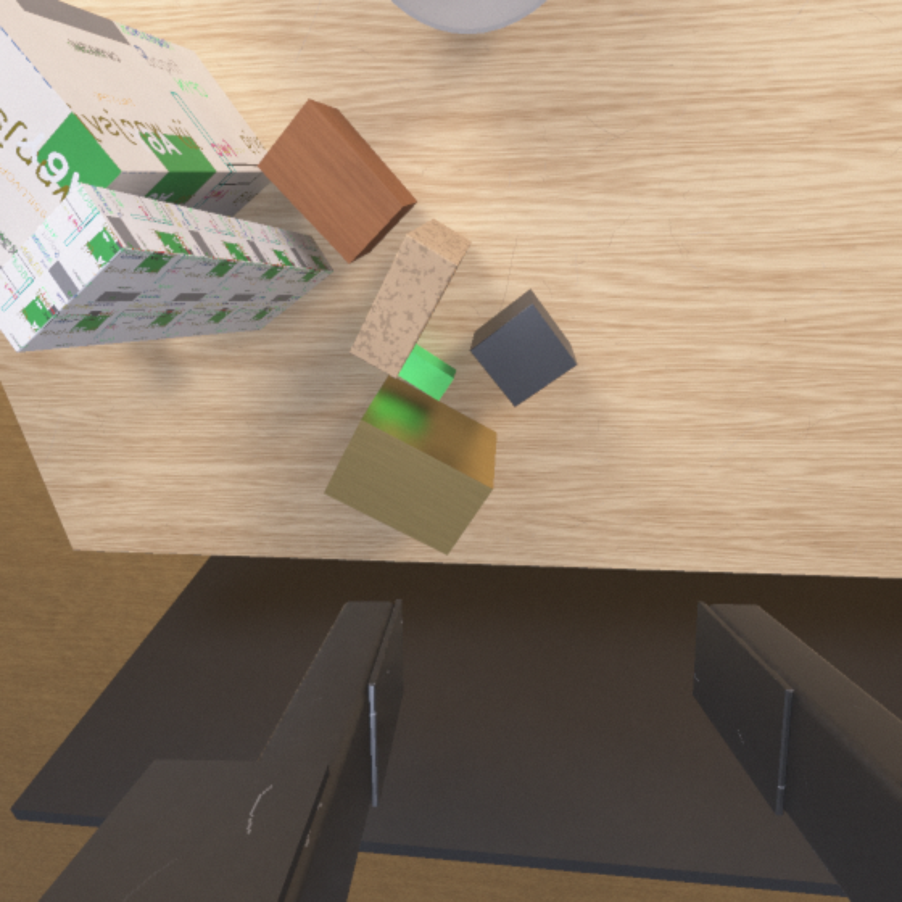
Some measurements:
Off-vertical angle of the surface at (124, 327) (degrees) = 14 deg
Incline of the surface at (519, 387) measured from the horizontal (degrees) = 0 deg
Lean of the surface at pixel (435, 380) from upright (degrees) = 89 deg
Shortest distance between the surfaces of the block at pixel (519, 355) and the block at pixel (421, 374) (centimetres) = 4cm
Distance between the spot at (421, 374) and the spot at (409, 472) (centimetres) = 10cm
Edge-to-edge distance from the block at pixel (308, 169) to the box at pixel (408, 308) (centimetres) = 2cm
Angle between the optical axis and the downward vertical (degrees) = 28 deg
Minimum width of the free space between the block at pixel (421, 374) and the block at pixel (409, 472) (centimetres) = 1cm
